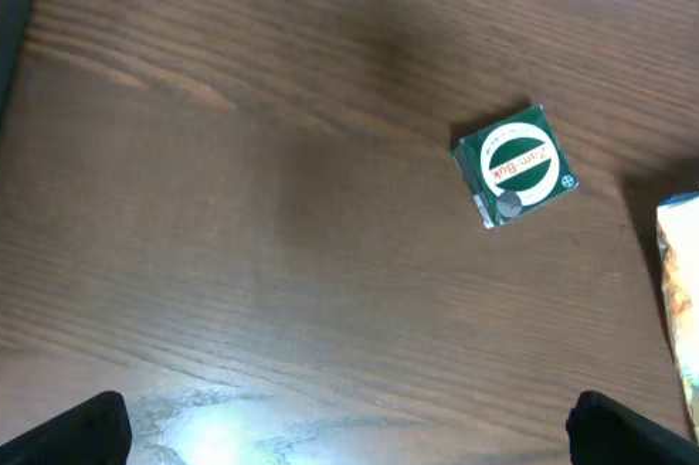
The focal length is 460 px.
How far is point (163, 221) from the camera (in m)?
0.302
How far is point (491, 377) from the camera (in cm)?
32.0
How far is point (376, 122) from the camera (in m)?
0.322
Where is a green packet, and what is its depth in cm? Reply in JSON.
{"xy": [509, 158], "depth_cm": 30.6}
